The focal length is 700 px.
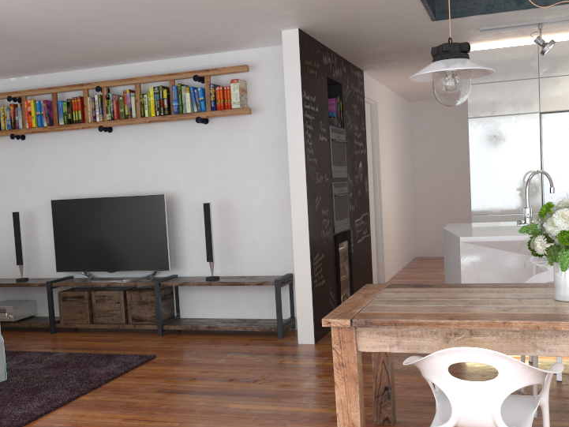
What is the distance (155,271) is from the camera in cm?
652

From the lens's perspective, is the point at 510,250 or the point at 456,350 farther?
the point at 510,250

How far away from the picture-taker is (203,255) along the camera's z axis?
6484mm

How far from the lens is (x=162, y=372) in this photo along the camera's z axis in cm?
498

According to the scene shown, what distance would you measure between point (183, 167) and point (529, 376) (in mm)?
4564

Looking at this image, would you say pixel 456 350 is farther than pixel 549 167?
No

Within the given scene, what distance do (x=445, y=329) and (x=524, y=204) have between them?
4.07 m

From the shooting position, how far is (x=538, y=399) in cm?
265

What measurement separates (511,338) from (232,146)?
13.2 feet

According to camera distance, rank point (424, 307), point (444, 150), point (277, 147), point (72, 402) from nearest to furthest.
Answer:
1. point (424, 307)
2. point (72, 402)
3. point (277, 147)
4. point (444, 150)

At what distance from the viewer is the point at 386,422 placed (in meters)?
3.68

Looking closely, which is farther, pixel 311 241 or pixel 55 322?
pixel 55 322

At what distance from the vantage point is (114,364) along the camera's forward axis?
5220 millimetres

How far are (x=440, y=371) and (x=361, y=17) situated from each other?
3.45m

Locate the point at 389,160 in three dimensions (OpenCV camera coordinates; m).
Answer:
(1.39, -0.70, 9.32)

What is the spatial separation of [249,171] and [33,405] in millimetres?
2835

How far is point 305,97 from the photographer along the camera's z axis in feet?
18.4

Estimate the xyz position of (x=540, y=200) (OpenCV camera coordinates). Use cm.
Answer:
(235, -11, 646)

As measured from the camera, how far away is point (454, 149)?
36.6 ft

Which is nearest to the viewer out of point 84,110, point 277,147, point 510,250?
point 510,250

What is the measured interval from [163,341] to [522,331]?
3.92 m

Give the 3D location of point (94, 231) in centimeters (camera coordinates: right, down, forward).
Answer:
(-180, 17, 661)

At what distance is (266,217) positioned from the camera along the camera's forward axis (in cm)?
627
